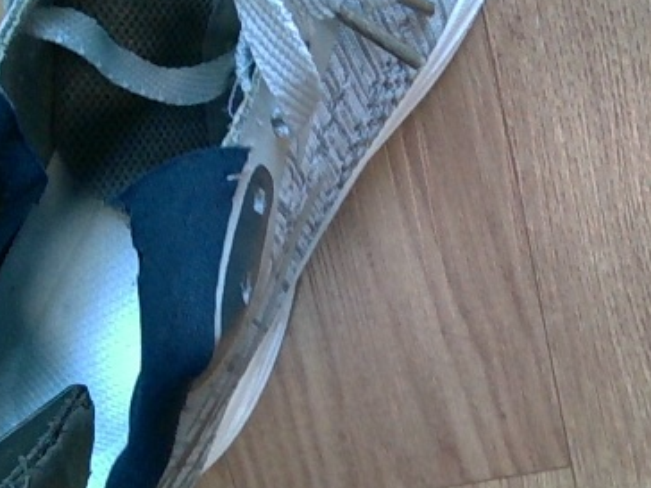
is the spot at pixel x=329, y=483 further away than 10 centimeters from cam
Yep
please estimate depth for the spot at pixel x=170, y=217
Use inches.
Roughly 4.1 inches.
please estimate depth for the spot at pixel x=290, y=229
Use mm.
139 millimeters, roughly.
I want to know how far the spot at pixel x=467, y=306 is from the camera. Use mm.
Its depth is about 208 millimeters.
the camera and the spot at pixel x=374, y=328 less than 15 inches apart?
Yep
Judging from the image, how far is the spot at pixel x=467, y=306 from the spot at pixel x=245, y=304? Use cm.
I'd say 11.3 centimeters.
